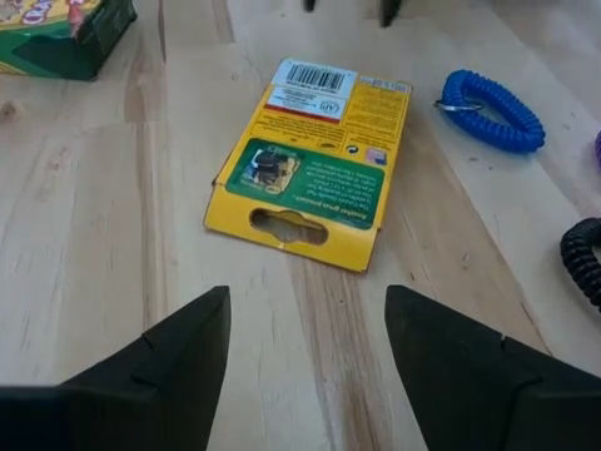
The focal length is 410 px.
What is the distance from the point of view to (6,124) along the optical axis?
0.195 meters

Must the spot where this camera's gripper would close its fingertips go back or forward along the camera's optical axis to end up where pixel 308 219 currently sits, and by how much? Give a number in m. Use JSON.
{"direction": "forward", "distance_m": 0.052}

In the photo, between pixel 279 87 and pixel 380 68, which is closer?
pixel 279 87

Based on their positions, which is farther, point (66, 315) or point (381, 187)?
point (381, 187)

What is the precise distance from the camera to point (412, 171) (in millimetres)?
193

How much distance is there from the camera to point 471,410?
0.235 ft

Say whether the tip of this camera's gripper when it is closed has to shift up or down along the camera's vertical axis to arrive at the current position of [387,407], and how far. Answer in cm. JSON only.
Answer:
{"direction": "down", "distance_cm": 3.8}

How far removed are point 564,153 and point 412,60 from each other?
9.7 centimetres

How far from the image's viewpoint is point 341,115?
0.648ft

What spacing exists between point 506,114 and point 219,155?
148 millimetres

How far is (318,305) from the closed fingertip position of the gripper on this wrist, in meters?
0.040

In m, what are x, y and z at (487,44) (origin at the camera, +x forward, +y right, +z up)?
(0.261, 0.117, 0.113)

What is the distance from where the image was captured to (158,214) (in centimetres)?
16.8

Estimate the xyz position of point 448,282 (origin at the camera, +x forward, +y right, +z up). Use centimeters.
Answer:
(15.8, 5.6, -2.2)

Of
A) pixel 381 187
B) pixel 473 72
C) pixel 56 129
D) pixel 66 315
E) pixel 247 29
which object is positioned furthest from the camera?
pixel 247 29

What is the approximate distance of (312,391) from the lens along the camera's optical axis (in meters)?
0.131

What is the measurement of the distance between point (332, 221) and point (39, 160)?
0.140 meters

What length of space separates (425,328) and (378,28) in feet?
0.768

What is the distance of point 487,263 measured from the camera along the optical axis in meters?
0.165

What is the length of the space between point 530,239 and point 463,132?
0.067 metres

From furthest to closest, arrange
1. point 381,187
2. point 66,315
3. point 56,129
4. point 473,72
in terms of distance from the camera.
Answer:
point 473,72 > point 56,129 > point 381,187 > point 66,315

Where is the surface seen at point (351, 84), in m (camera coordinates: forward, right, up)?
(0.212, 0.026, 0.073)

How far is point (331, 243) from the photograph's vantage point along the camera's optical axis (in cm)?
16.0

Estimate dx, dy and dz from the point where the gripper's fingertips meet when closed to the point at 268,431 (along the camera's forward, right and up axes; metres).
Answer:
(0.013, -0.013, -0.043)

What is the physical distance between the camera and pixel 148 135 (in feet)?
0.640

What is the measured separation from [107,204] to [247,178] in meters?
0.062

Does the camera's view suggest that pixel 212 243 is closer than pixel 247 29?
Yes
